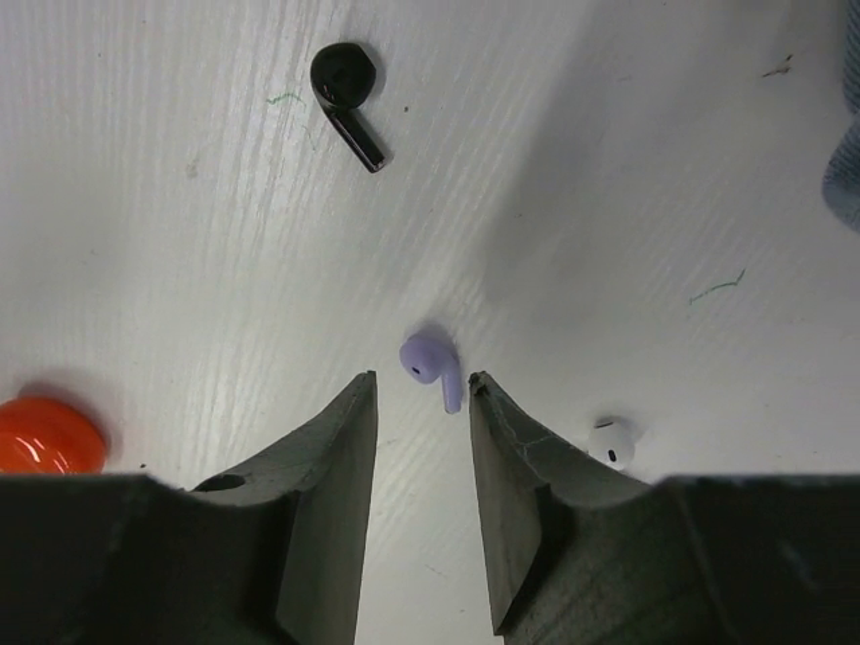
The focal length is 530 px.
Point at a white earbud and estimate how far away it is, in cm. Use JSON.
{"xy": [610, 440], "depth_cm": 18.3}
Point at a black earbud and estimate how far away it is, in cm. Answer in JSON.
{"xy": [341, 67], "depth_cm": 12.9}
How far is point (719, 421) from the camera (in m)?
0.179
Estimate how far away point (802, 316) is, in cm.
15.5
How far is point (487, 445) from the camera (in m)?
0.099
